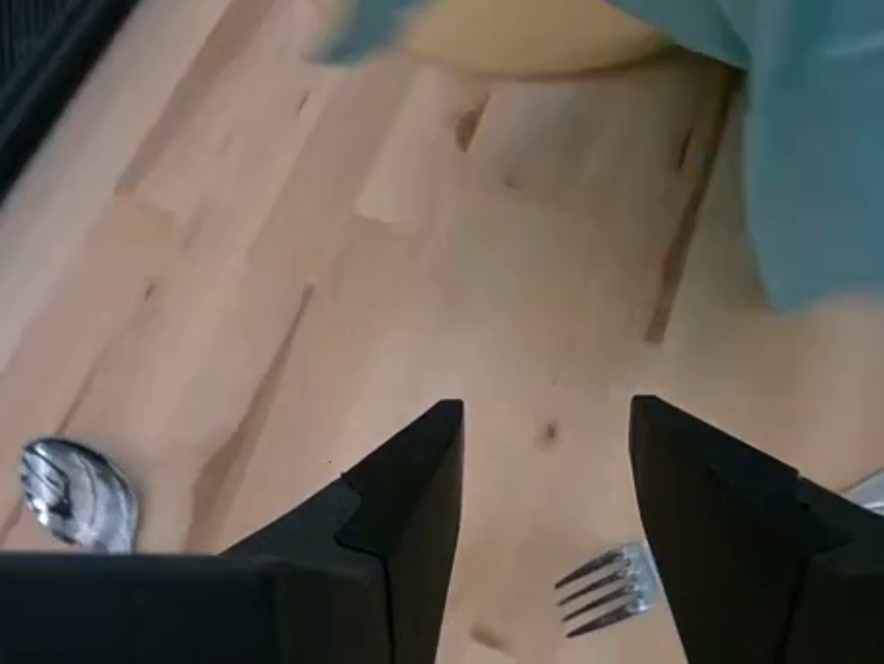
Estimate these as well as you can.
Robot self-check: advance 90 millimeters in gripper direction; still short of the spoon at (76, 494)?
Yes.
Need the vertical delta between the gripper's pointing axis and the spoon at (76, 494) in end-effector coordinates. I need it in mm. Digits only. Count down as positive.
109
Lateral offset direction of the spoon at (76, 494) relative to the TCP: left or right?
left
